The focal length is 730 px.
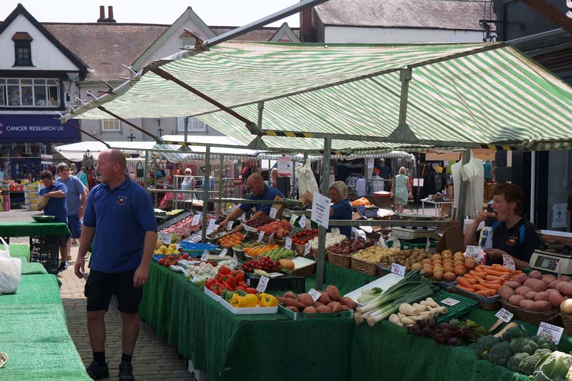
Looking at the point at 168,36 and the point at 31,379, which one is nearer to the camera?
the point at 31,379

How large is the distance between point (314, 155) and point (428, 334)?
25.5 ft

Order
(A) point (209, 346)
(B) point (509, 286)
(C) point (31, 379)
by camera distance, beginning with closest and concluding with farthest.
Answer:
(C) point (31, 379) → (B) point (509, 286) → (A) point (209, 346)

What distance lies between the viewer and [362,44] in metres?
4.33

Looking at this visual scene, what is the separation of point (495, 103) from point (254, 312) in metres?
2.58

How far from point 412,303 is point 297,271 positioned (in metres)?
2.07

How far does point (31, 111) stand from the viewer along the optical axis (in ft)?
118

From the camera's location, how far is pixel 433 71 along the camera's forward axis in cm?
574

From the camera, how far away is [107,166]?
6554 mm

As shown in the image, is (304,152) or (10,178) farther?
(10,178)

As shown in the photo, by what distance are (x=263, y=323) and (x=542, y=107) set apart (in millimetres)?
2682

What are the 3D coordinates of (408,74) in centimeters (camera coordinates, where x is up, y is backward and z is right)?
(86, -559, 91)

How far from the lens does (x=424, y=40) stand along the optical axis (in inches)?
1580

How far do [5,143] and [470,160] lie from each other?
29511mm

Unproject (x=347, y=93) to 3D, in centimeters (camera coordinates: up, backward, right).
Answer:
(93, -713, 59)

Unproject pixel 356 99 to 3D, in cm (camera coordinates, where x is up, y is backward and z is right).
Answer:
(89, -732, 70)

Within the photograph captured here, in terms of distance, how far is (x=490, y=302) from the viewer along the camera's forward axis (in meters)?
4.95

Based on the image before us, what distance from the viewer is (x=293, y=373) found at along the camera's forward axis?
5369 millimetres

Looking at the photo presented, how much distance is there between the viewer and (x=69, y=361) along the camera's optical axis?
388cm

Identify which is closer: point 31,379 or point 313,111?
point 31,379

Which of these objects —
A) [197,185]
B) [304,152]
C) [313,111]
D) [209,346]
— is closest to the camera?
[209,346]

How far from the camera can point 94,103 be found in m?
7.92

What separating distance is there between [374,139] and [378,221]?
1176 millimetres
